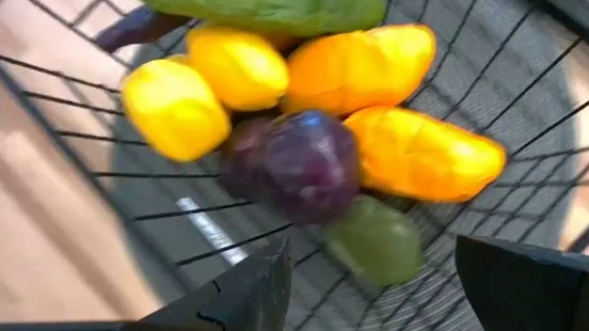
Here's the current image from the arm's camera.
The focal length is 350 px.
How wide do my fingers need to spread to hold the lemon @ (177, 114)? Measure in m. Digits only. 0.045
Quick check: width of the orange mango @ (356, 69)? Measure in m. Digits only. 0.050
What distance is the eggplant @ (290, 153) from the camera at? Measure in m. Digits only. 0.182
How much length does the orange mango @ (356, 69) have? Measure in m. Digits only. 0.097
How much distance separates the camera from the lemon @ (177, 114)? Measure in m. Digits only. 0.192
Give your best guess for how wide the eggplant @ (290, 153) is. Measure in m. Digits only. 0.057
